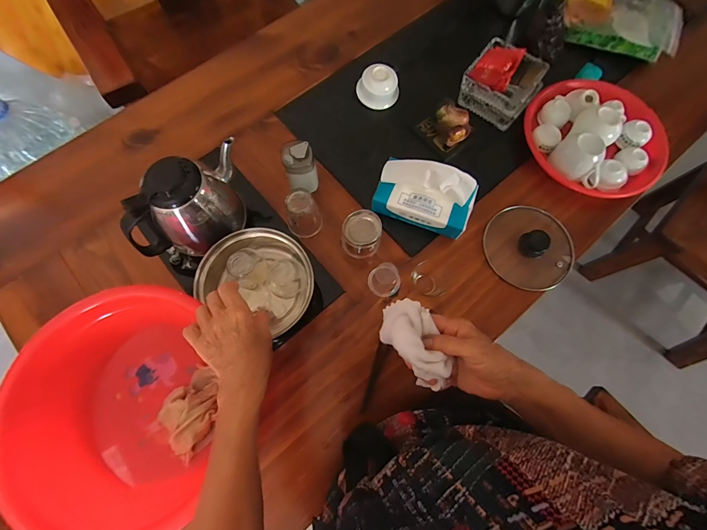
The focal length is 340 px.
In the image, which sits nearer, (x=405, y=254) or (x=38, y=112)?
(x=405, y=254)

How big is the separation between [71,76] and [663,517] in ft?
5.983

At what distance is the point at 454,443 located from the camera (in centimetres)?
31.1

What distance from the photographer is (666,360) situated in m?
1.171

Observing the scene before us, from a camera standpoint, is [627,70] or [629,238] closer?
[627,70]

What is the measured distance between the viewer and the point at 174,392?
19.16 inches

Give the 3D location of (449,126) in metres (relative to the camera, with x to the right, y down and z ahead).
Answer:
(0.180, -0.260, 0.631)

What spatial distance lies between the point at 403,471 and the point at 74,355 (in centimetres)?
44.0

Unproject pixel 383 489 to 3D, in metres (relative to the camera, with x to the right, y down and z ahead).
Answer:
(0.028, 0.213, 0.317)

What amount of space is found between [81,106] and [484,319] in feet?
5.313

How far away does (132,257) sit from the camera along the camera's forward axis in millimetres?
564

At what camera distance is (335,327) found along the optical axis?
545 mm

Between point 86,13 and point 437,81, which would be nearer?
point 437,81

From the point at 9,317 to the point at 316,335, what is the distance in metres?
0.488

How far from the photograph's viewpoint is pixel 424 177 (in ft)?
1.729

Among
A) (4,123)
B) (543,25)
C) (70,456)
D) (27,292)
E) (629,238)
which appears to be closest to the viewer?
(70,456)

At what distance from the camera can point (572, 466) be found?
25.1 cm

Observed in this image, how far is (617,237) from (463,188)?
3.696 ft

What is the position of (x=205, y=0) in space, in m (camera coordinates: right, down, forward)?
(-0.498, -0.890, 1.131)

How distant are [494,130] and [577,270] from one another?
87.7cm

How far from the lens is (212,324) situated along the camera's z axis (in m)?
0.372

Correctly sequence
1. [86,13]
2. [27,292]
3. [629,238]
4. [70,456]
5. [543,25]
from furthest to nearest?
[629,238], [86,13], [543,25], [27,292], [70,456]

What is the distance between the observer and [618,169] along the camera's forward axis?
576mm
